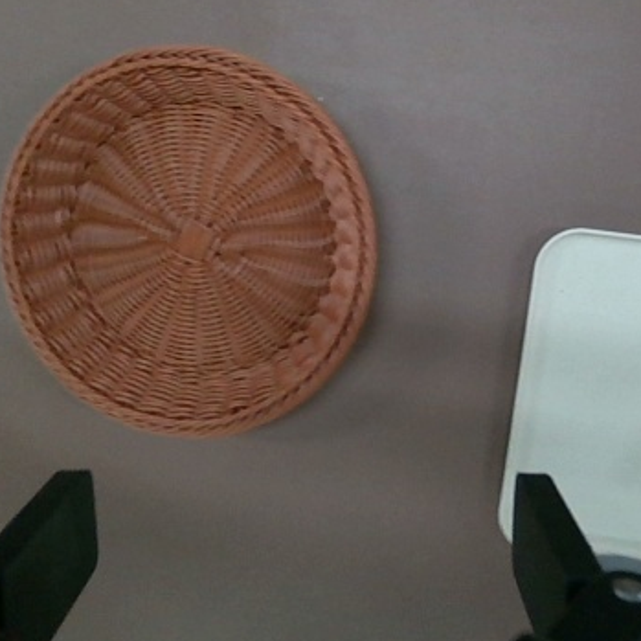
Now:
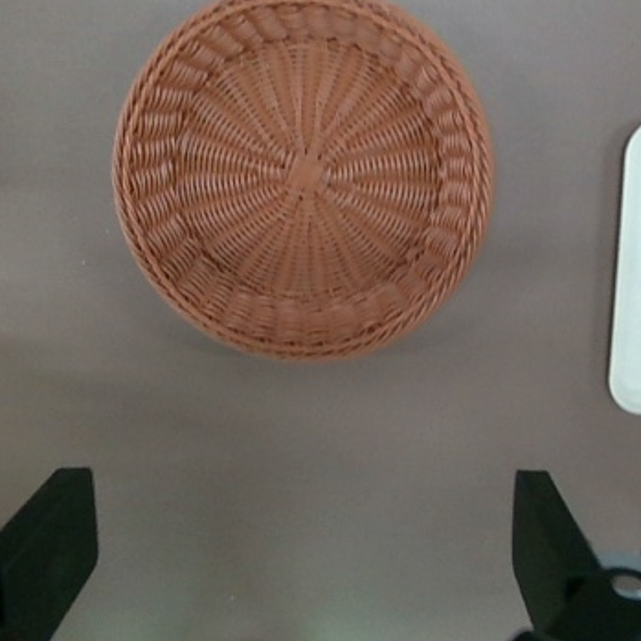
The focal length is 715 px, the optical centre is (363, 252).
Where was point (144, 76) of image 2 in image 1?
[38, 121]
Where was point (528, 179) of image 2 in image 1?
[430, 276]
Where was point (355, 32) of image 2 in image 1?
[257, 103]
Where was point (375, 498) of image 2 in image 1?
[236, 596]
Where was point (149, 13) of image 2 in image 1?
[70, 63]
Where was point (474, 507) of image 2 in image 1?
[342, 626]
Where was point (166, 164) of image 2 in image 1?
[61, 211]
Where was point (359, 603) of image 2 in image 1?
out of view
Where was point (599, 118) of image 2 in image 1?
[512, 222]
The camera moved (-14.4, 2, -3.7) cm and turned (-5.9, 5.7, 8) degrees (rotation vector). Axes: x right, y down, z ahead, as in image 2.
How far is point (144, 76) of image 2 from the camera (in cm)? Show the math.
Same point in image 1: (38, 121)
Lens distortion: small
Corrected for the turn = (38, 121) rotated by (5.9, -5.7, -8) degrees = (-83, 90)
Parallax in x = -83 - 144 = -227 px
Pixels from centre = -83 - 363 = -446 px
Depth = (focal length × move right - pixels from centre × move ahead) / parallax = (715 × (-14.4) - (-446) × (-3.7)) / (-227) = (-10296 - 1650.2) / (-227) = -11946.2 / (-227) = 52.6 cm
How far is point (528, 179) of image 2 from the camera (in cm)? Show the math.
Same point in image 1: (430, 276)
Lens distortion: small
Corrected for the turn = (430, 276) rotated by (5.9, -5.7, -8) degrees = (356, 198)
Parallax in x = 356 - 528 = -172 px
Pixels from centre = 356 - 363 = -7 px
Depth = (focal length × move right - pixels from centre × move ahead) / parallax = (715 × (-14.4) - (-7) × (-3.7)) / (-172) = (-10296 - 25.9) / (-172) = -10321.9 / (-172) = 60.0 cm
